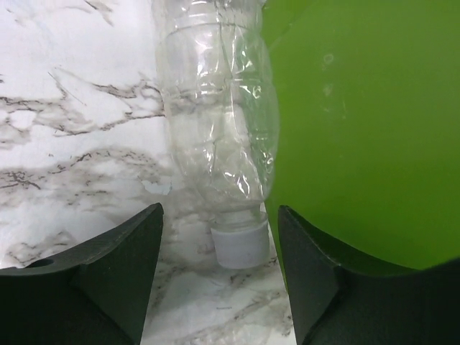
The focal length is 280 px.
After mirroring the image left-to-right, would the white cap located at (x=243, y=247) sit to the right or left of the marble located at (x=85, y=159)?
Left.

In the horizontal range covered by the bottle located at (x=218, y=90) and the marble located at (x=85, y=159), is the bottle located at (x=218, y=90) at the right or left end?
Right.

